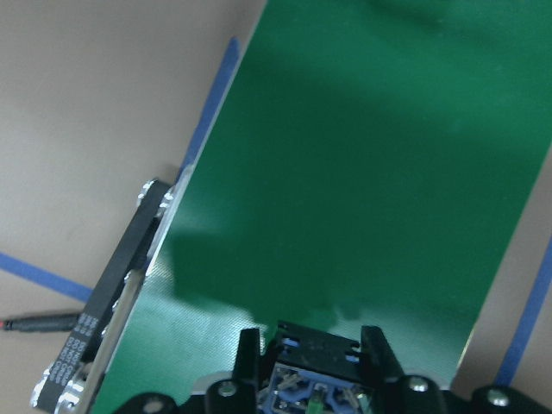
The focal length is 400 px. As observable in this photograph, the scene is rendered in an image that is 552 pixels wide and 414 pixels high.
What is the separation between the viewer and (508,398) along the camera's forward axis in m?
0.102

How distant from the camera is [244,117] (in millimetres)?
185

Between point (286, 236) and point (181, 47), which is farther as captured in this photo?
point (181, 47)

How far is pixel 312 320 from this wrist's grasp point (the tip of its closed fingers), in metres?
0.026

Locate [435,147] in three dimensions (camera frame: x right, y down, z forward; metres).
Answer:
(0.072, -0.028, 0.186)

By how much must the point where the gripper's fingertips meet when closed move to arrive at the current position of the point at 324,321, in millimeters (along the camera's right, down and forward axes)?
(9, -5, 25)

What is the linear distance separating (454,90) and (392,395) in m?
0.139

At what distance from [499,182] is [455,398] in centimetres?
11.0

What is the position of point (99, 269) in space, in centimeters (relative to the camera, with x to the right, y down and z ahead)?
(-11.9, 4.2, 26.3)

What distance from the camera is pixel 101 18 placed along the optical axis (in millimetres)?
262

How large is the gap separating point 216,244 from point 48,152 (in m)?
0.155

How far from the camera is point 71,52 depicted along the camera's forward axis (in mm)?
262

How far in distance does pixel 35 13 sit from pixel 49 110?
0.065 meters

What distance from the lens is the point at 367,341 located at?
0.143 m

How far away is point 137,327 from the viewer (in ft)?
0.607

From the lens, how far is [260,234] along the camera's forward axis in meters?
0.186

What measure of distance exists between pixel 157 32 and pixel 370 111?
0.161 meters

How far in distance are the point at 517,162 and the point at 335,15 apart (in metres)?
0.109

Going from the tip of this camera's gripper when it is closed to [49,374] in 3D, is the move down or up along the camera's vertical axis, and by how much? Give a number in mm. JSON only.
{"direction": "down", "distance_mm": 23}

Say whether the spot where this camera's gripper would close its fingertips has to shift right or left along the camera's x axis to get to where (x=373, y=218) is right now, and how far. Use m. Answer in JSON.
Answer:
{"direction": "right", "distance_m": 0.032}

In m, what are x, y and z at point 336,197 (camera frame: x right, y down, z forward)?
(0.027, -0.004, 0.186)

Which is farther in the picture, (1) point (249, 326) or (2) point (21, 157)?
(2) point (21, 157)

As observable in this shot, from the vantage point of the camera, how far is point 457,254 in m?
0.185

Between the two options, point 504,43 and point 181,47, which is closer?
point 504,43

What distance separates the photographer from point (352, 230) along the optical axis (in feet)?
0.609
